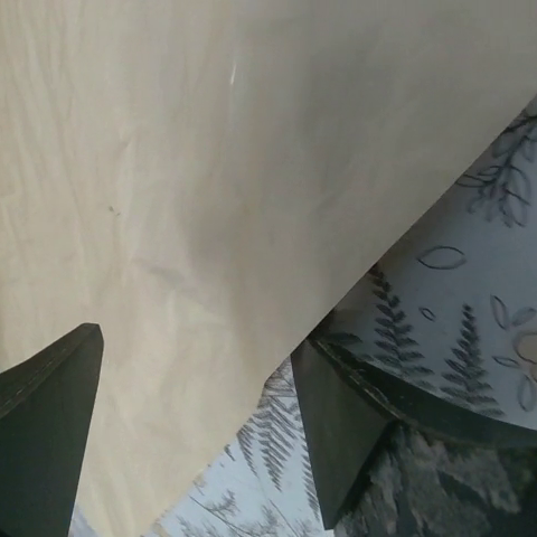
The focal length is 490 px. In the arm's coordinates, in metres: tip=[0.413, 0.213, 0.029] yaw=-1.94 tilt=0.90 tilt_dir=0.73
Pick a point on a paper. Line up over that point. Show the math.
Paper: pixel (209, 145)
Spot straight below the gripper: (246, 307)
Offset right in the image: about -0.016 m
Offset up in the image: about 0.051 m
Image right, in the arm's axes = (cos(yaw), sin(yaw)) = (cos(-1.94), sin(-1.94)) = (-0.361, -0.933)
Image up, in the arm's axes = (-sin(yaw), cos(yaw)) = (0.933, -0.361)
Move = offset right * image right + offset up * image up = -0.016 * (-0.361, -0.933) + 0.051 * (0.933, -0.361) = (0.053, -0.003) m
New position = tip + move = (0.413, 0.213) + (0.053, -0.003) = (0.466, 0.210) m
Distance to move = sqrt(0.053^2 + (-0.003)^2) = 0.053 m
Lined up before moving (within 0.02 m)? 0.053 >= 0.02, so no
